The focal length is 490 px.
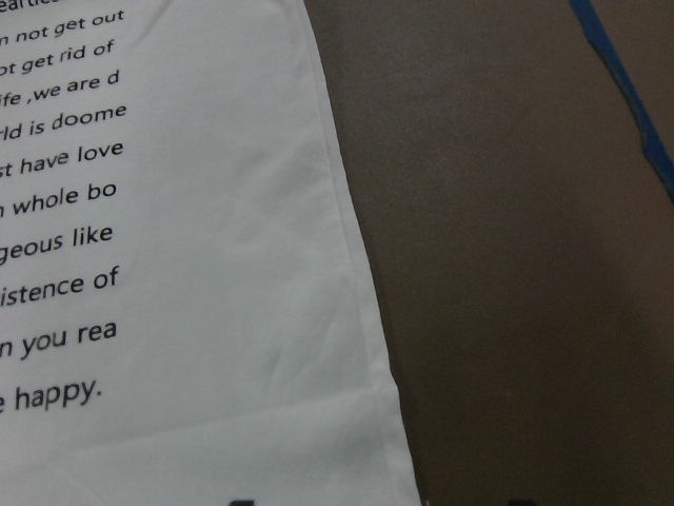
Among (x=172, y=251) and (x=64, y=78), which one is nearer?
(x=172, y=251)

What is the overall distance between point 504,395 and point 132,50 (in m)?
0.246

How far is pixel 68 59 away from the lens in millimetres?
260

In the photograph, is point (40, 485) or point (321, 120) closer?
point (40, 485)

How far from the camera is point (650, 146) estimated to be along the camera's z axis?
205 mm

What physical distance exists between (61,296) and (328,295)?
0.375 ft

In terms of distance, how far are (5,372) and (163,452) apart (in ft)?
0.254

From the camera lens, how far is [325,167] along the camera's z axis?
21.6cm

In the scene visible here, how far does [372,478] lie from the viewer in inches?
6.57

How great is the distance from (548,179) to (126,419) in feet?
0.634

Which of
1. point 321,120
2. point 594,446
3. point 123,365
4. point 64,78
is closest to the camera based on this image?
point 594,446

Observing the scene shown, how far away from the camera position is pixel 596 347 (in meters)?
0.176

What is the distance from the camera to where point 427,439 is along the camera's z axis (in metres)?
0.171

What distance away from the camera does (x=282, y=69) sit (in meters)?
0.240

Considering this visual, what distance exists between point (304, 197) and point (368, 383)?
83 millimetres

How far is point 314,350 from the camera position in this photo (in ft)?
0.609

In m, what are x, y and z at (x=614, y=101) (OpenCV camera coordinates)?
(0.122, -0.066, 0.215)

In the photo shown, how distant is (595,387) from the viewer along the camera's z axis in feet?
0.562

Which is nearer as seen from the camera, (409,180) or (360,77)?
(409,180)

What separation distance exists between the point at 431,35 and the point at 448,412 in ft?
0.582

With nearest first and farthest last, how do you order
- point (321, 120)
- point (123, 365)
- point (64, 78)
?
point (123, 365) → point (321, 120) → point (64, 78)

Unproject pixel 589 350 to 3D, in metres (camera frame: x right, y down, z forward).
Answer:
(0.091, 0.036, 0.176)

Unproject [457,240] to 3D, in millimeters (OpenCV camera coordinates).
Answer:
(48, -4, 198)
